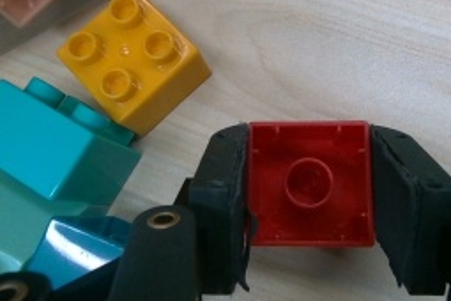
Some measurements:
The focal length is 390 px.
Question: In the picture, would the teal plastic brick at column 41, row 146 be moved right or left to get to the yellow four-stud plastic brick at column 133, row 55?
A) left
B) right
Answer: B

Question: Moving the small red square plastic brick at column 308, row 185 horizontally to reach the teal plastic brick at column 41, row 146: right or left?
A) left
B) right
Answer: A

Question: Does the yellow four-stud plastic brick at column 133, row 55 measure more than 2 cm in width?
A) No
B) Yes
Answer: B

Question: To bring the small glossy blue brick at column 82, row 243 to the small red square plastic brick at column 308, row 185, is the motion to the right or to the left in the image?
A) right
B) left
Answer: A

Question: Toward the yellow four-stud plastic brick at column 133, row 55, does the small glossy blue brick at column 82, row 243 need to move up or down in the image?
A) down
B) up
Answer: B

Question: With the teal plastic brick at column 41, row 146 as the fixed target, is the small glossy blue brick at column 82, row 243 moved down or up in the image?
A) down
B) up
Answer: B

